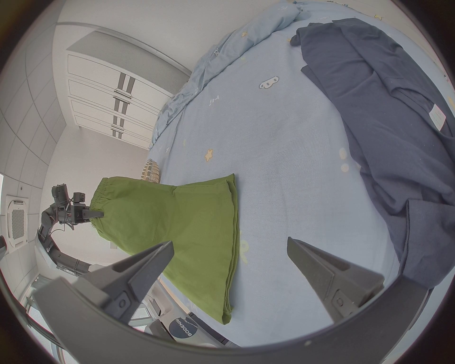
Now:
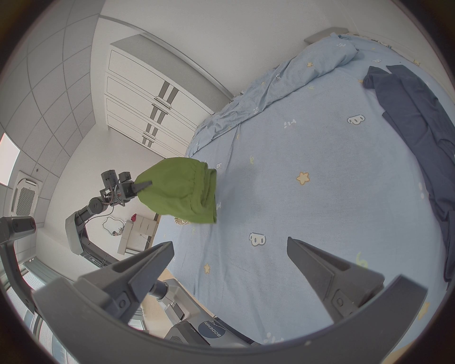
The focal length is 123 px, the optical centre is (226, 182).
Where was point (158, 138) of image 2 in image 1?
[126, 128]
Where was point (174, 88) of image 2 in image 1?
[131, 78]
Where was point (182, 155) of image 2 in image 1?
[150, 140]
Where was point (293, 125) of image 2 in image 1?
[215, 101]
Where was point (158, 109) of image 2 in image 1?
[120, 101]
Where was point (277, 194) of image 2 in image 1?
[192, 172]
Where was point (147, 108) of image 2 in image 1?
[110, 101]
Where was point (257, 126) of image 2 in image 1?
[194, 107]
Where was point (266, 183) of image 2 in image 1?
[187, 163]
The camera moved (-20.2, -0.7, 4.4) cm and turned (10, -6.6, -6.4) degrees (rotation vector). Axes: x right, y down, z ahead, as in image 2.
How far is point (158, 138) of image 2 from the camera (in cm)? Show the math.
In image 1: (126, 128)
Lens distortion: too large to triangulate
Depth: about 185.9 cm
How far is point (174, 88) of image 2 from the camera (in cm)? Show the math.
In image 1: (131, 78)
Lens distortion: too large to triangulate
Depth: about 105.1 cm
